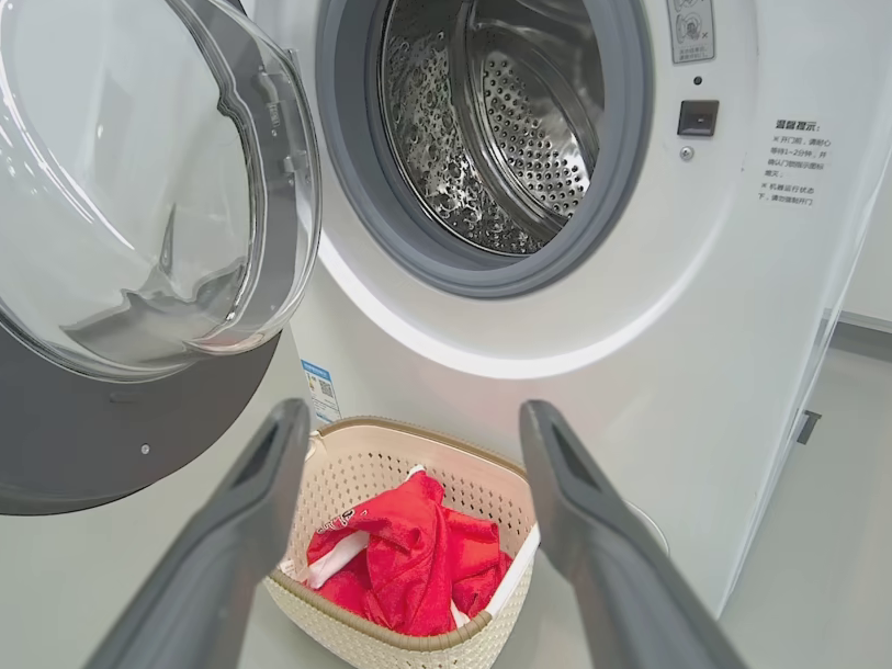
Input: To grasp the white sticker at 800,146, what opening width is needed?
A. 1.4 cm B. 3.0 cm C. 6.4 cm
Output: B
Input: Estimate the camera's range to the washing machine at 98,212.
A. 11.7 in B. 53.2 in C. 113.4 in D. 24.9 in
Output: A
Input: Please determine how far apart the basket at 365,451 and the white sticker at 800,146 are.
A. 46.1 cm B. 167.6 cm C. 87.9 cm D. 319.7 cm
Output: A
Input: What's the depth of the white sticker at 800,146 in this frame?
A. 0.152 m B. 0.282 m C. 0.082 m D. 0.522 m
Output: B
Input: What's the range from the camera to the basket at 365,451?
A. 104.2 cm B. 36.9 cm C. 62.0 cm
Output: C
